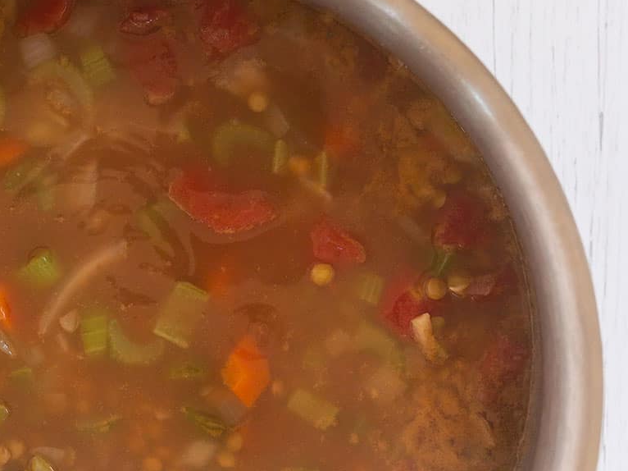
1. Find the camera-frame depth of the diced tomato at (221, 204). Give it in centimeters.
52.0 centimeters
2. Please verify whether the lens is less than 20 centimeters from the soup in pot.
Nope
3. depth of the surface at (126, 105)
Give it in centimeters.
51.9 centimeters
